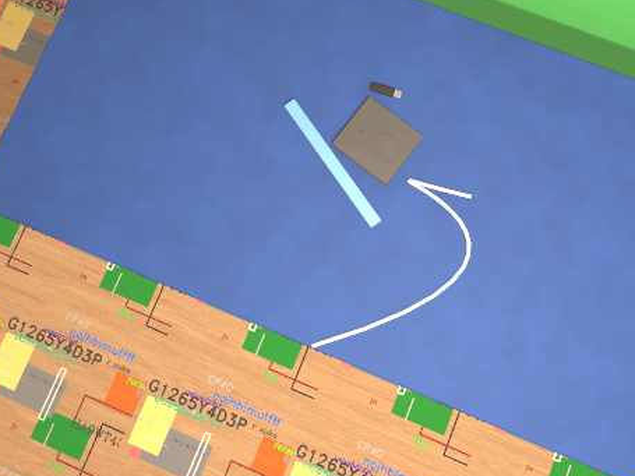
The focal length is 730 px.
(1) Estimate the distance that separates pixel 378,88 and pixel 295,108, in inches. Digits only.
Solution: 5.6
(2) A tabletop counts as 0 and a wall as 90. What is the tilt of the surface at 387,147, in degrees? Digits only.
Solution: 0
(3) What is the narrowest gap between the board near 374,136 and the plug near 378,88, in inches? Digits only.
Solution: 0.5
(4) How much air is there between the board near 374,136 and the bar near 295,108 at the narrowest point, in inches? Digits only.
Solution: 0.3
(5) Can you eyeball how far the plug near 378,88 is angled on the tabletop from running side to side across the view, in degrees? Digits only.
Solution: 18
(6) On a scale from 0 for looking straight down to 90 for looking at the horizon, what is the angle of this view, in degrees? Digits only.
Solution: 6
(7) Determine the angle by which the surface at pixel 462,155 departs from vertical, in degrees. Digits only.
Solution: 90
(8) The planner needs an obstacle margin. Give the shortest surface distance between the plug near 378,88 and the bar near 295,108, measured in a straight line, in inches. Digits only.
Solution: 4.4
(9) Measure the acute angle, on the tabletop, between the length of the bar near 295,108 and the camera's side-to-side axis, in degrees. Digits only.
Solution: 55
